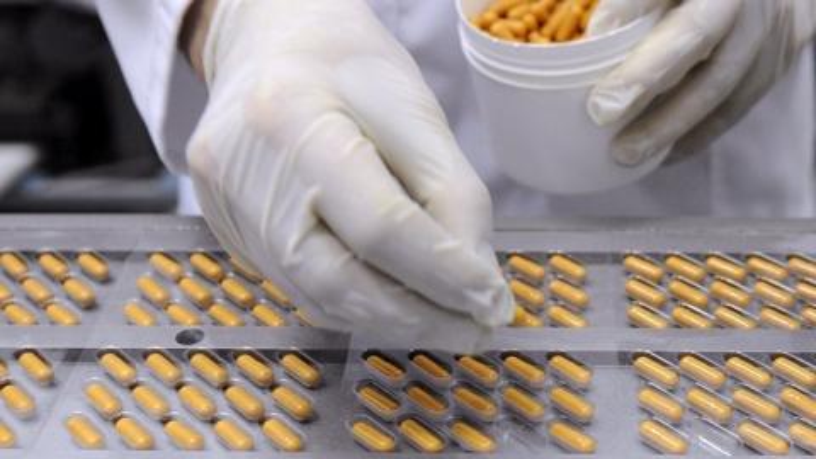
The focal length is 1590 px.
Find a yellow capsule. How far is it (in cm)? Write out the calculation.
Position in the image: (572, 437)
Edges: (549, 427), (594, 449)
Size in the image = sqrt((594 - 549)^2 + (449 - 427)^2) = 50 px
True size: about 1.8 cm
Distance from the camera = focal length * true size / size in the image = 1590 * 1.8 / 50 = 57.2 cm
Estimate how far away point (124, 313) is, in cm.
65.0
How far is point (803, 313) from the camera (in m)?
0.637
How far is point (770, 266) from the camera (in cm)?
65.8
